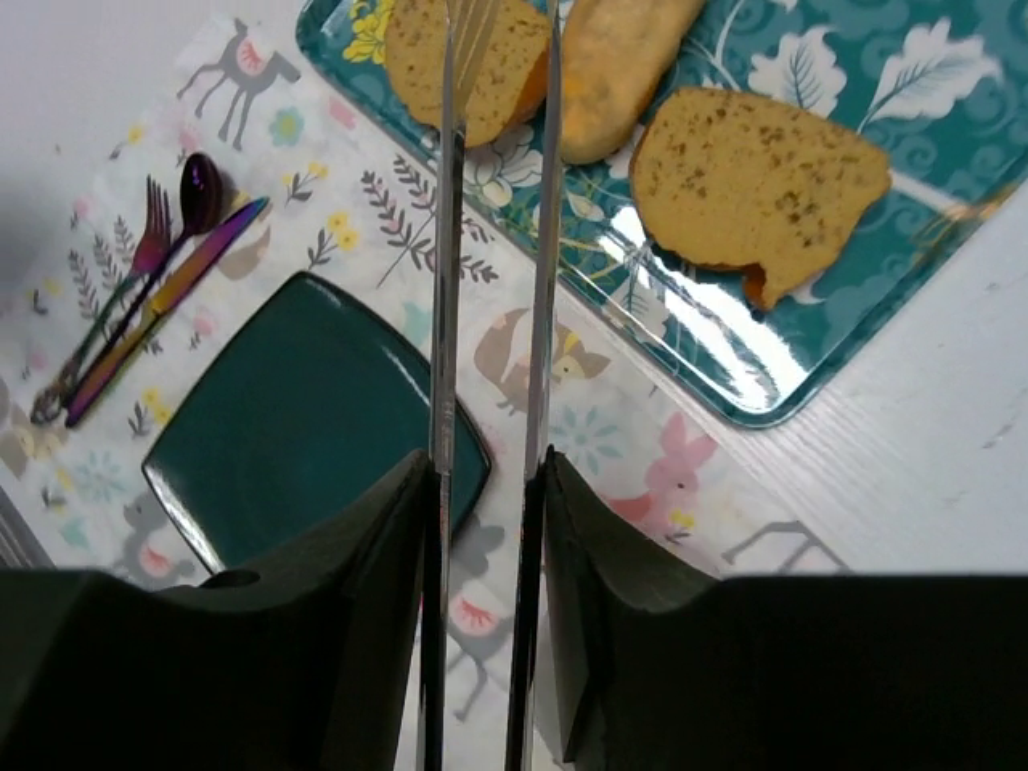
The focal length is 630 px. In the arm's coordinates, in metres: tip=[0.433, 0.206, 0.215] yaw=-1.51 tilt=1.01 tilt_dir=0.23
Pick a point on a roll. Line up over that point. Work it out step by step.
Roll: at (619, 57)
Spot straight below the gripper: (602, 462)
Error right in the image ~ 0.017 m
Error up in the image ~ 0.197 m
Image right, in the arm's axes = (cos(yaw), sin(yaw)) = (cos(-1.51), sin(-1.51)) = (0.061, -0.998)
Image up, in the arm's axes = (-sin(yaw), cos(yaw)) = (0.998, 0.061)
Move = error right * image right + error up * image up = 0.017 * (0.061, -0.998) + 0.197 * (0.998, 0.061) = (0.198, -0.005) m
Goal = tip + move = (0.433, 0.206) + (0.198, -0.005) = (0.631, 0.201) m
Distance to move = sqrt(0.198**2 + (-0.005)**2) = 0.198 m
Already lined up (within 0.02 m)? 0.198 >= 0.02, so no
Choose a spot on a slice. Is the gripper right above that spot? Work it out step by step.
Slice: at (421, 57)
Spot straight below the gripper: (602, 462)
Error right in the image ~ -0.092 m
Error up in the image ~ 0.223 m
Image right, in the arm's axes = (cos(yaw), sin(yaw)) = (cos(-1.51), sin(-1.51)) = (0.061, -0.998)
Image up, in the arm's axes = (-sin(yaw), cos(yaw)) = (0.998, 0.061)
Move = error right * image right + error up * image up = -0.092 * (0.061, -0.998) + 0.223 * (0.998, 0.061) = (0.217, 0.105) m
Goal = tip + move = (0.433, 0.206) + (0.217, 0.105) = (0.650, 0.311) m
Distance to move = sqrt(0.217**2 + 0.105**2) = 0.241 m
Lined up (within 0.02 m)? 0.241 >= 0.02, so no
